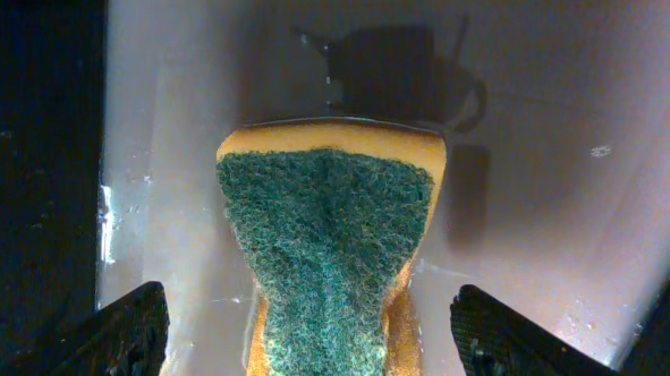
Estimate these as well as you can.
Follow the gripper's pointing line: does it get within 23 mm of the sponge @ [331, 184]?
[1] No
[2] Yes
[1]

